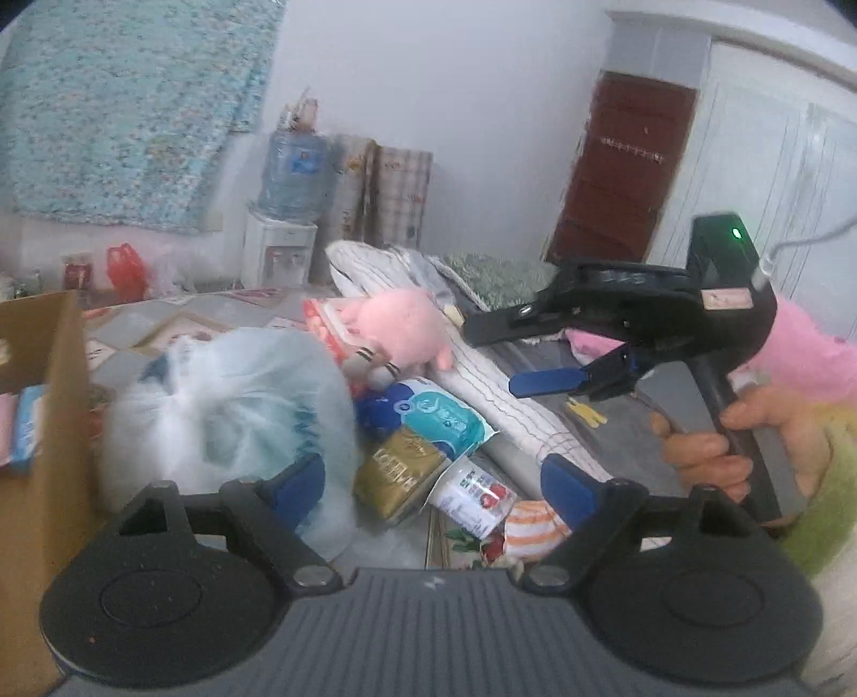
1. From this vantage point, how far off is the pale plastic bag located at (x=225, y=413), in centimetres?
23.1 cm
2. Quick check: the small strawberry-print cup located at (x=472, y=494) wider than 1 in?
Yep
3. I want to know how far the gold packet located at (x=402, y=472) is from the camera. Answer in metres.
0.329 m
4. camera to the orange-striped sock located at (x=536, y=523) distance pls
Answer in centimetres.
30.0 cm
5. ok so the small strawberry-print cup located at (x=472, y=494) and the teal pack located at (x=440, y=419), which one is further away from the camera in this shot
The teal pack
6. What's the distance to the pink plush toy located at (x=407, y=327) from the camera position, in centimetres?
42.0 cm
